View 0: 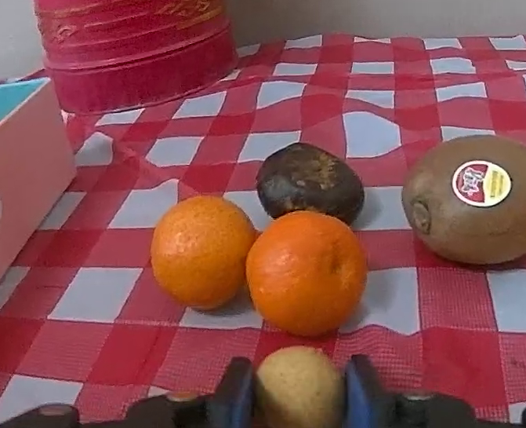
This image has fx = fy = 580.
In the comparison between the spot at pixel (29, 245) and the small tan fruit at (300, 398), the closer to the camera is the small tan fruit at (300, 398).
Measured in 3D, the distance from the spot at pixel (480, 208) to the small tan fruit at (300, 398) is 9.3 cm.
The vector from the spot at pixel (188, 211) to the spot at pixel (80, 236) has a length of 8.8 cm.
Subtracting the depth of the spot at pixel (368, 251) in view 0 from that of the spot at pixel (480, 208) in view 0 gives -3.9 cm.
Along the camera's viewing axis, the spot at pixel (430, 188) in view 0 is 19.4 cm out.
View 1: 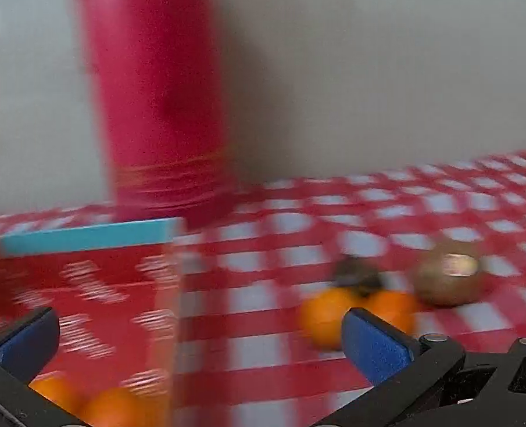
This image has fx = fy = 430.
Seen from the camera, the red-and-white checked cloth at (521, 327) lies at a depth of 26.1 cm.
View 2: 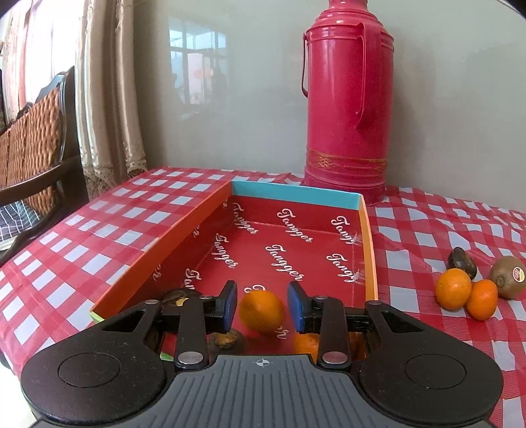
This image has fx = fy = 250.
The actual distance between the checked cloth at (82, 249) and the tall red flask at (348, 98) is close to 42.3 cm.
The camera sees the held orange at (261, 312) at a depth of 15.5 cm.
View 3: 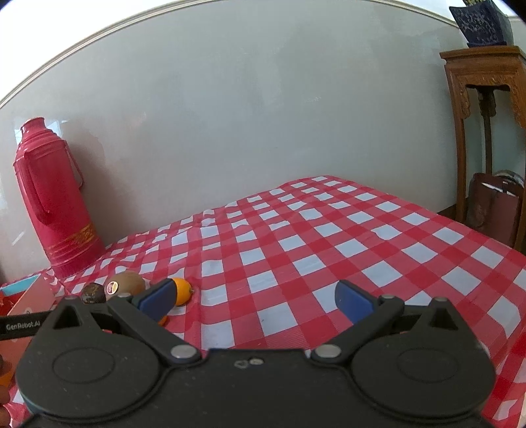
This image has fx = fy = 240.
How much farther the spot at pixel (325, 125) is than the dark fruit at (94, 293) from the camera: 29.3 cm.
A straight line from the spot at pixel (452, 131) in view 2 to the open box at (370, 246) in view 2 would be 41.9 cm long.
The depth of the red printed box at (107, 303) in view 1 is 32.8 cm.
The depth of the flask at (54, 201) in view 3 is 37.1 cm.
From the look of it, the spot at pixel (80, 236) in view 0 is 26.0 cm from the camera.
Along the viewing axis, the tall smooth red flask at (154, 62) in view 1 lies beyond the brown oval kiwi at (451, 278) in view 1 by 9.6 cm.
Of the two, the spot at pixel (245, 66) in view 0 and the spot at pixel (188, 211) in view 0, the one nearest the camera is the spot at pixel (188, 211) in view 0.
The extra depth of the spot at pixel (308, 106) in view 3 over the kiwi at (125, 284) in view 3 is 29.4 cm.
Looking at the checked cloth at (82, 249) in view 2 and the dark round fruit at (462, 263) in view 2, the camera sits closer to the dark round fruit.
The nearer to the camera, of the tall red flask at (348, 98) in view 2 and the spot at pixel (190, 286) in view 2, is the spot at pixel (190, 286) in view 2.
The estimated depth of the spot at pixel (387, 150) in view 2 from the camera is 34.9 cm.
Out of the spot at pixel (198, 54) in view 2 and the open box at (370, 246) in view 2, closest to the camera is the open box at (370, 246) in view 2.
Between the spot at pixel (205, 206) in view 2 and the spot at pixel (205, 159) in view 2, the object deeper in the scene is the spot at pixel (205, 159) in view 2.
